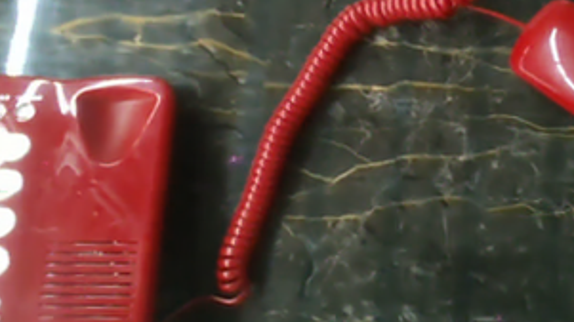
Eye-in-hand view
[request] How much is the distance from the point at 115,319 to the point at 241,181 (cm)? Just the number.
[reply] 8.8
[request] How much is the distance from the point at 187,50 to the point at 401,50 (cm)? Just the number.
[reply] 11.3
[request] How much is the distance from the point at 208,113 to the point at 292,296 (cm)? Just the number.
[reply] 10.3
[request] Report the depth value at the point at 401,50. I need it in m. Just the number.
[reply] 0.433
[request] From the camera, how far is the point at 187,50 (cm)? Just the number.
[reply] 46.2
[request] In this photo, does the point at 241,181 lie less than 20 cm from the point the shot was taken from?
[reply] No
